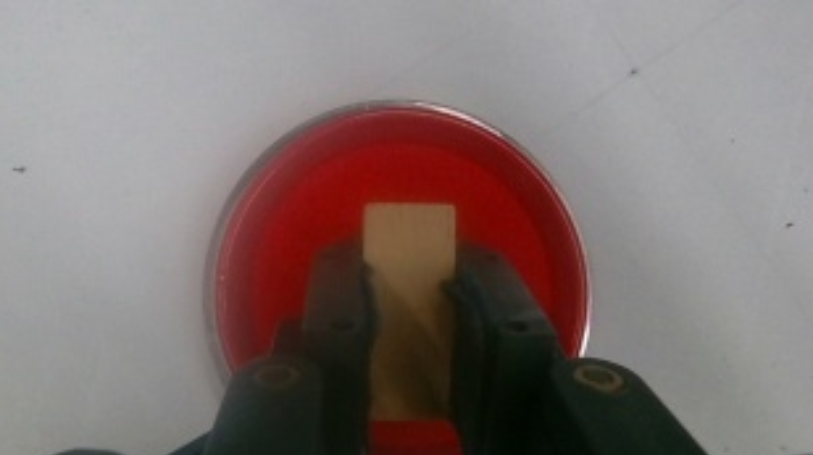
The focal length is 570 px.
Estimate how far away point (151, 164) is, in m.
0.13
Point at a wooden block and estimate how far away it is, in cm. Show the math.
Location: (406, 227)
Edge pixels: (409, 203), (409, 419)
Size in the image = 419 - 203 = 216 px
True size ≈ 3.5 cm
Depth = focal length · true size / size in the image = 570 · 3.5 / 216 = 9.2 cm
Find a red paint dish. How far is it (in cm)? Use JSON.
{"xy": [382, 151], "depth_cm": 11.9}
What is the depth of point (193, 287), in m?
0.13
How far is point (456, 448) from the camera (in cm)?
11.6
